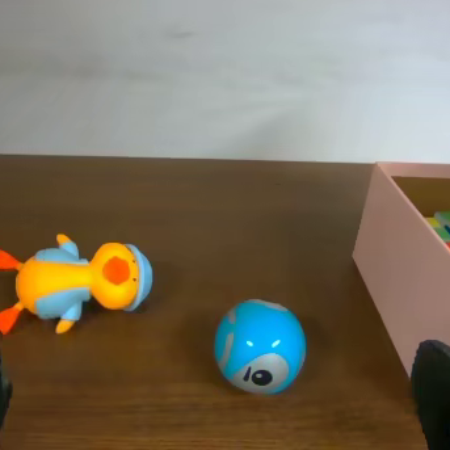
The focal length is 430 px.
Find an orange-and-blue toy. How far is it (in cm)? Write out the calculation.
Pixel: (59, 280)
Endpoints: (16, 284), (151, 284)
Span in pixels = 151 − 16 = 135 px
Physical span ≈ 10.0 cm
Depth = focal length × physical span / span in pixels = 430 × 10.0 / 135 = 31.9 cm
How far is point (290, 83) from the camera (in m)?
0.572
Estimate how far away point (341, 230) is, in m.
0.466
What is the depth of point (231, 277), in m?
0.390
